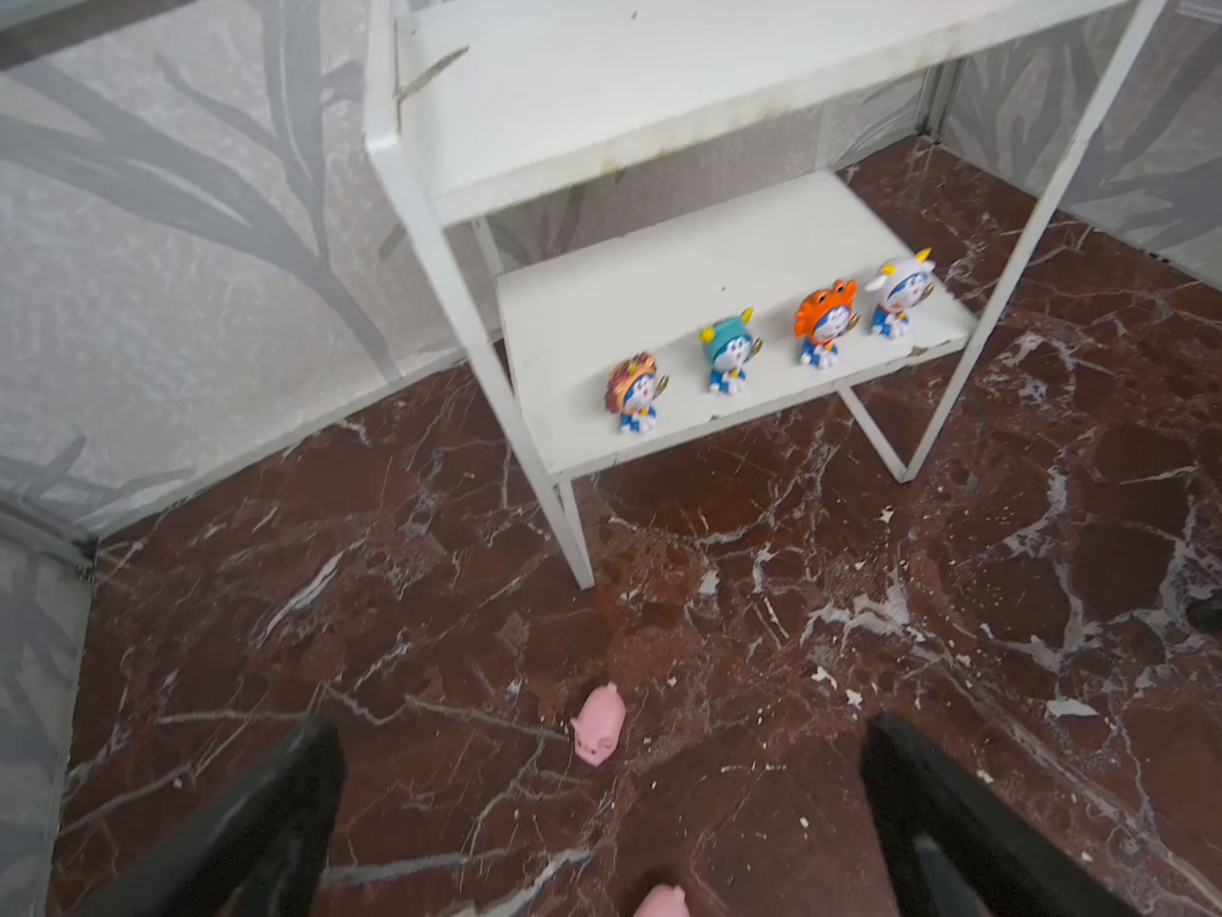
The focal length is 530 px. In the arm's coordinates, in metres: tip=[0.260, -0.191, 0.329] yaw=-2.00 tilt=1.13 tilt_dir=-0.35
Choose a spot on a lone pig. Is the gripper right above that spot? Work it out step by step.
Lone pig: at (598, 724)
Going straight down, the gripper lands at: (678, 841)
Offset right in the picture: about -0.048 m
Offset up in the picture: about 0.063 m
Picture right, in the arm's axes = (cos(yaw), sin(yaw)) = (cos(-2.00), sin(-2.00)) = (-0.416, -0.909)
Picture up, in the arm's axes = (-sin(yaw), cos(yaw)) = (0.909, -0.416)
Move = offset right * picture right + offset up * picture up = -0.048 * (-0.416, -0.909) + 0.063 * (0.909, -0.416) = (0.077, 0.017) m
Target = tip + move = (0.260, -0.191) + (0.077, 0.017) = (0.337, -0.174) m
Length of the move = sqrt(0.077^2 + 0.017^2) = 0.079 m
Lined up (within 0.02 m)? 0.079 >= 0.02, so no
